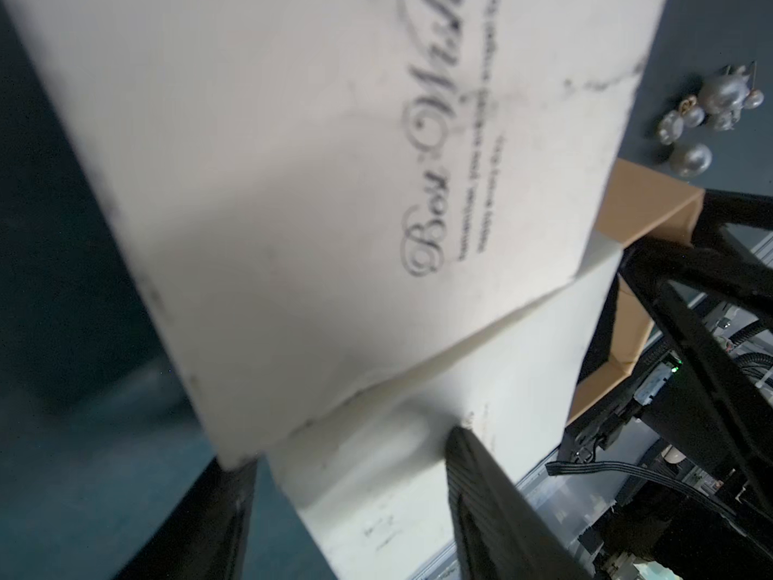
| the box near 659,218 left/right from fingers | right: 11.3 cm |
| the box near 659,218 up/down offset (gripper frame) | up: 3.6 cm |
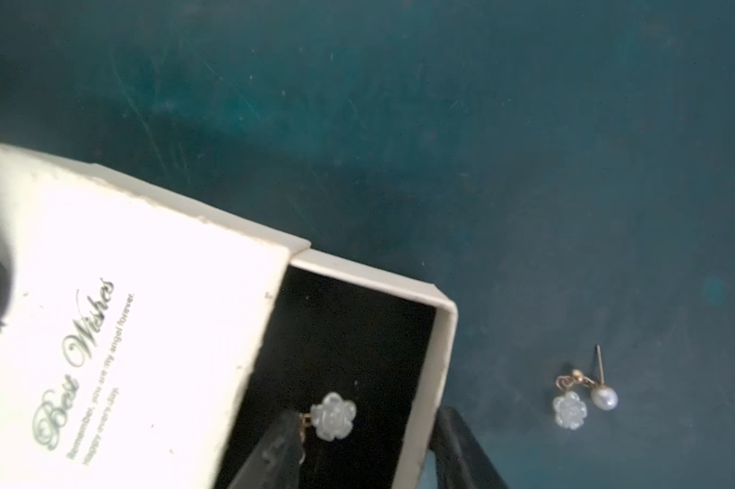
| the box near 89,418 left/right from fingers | left: 6.4 cm |
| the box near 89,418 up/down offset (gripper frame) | up: 1.1 cm |
